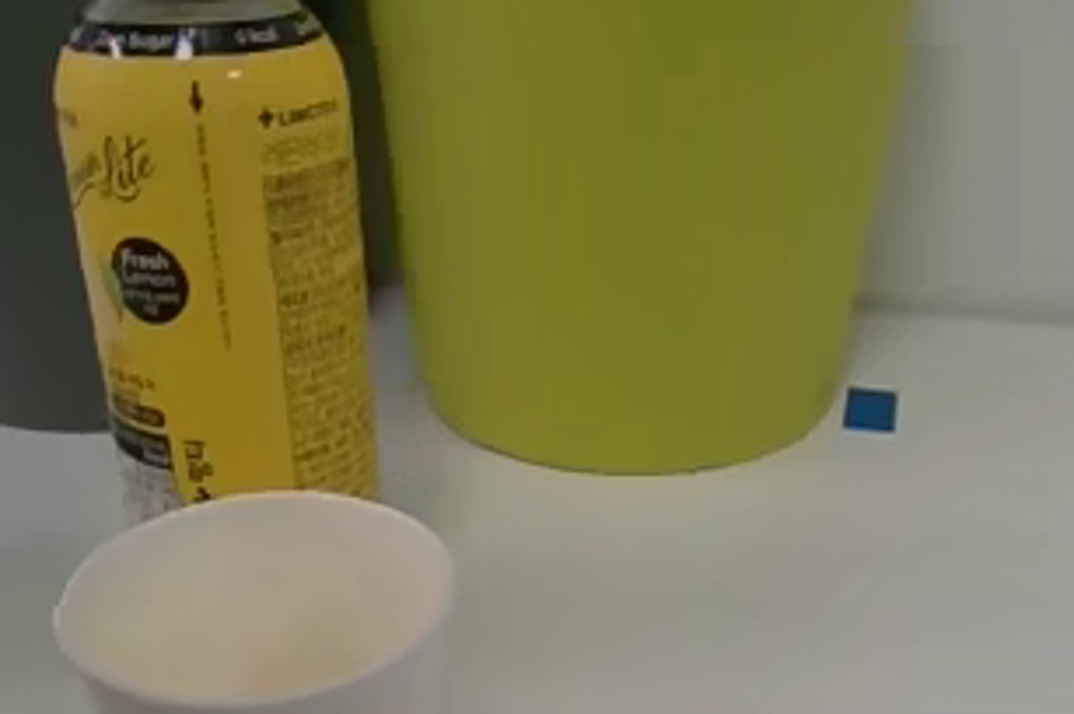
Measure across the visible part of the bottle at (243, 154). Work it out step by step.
True size ≈ 6.1 cm
Endpoints: (67, 174), (352, 142)
Size in pixels = √((352 − 67)² + (174 − 142)²) = 287 px
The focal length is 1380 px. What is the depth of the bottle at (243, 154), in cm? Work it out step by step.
Distance from the camera = focal length × true size ÷ size in pixels = 1380 × 6.1 ÷ 287 = 29.3 cm
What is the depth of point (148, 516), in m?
0.328
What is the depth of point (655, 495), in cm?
45.9
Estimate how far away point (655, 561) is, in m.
0.421
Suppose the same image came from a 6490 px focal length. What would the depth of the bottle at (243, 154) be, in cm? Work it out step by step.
Distance from the camera = focal length × true size ÷ size in pixels = 6490 × 6.1 ÷ 287 = 137.9 cm
